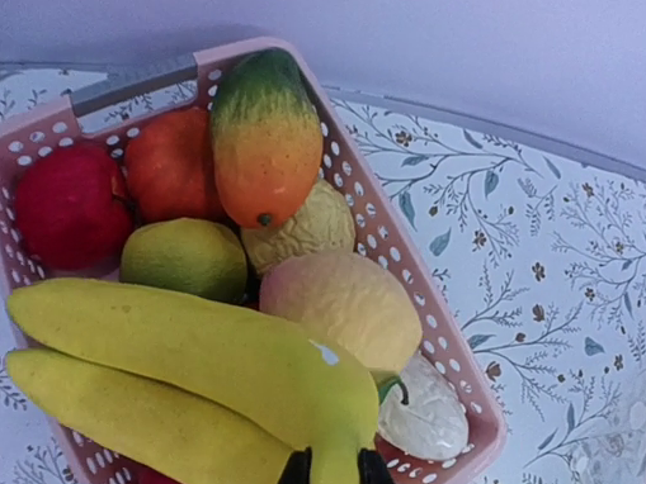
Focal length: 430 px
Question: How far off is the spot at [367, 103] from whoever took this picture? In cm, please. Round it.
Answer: The spot at [367, 103] sits about 37 cm away.

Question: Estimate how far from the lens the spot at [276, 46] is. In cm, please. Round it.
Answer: Estimated at 26 cm.

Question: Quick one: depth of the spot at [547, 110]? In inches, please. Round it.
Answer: About 16 in.

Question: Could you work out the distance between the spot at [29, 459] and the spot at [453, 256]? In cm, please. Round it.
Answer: About 35 cm.

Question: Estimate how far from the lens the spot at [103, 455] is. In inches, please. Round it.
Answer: About 7 in from the camera.

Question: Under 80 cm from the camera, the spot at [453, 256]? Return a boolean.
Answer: True

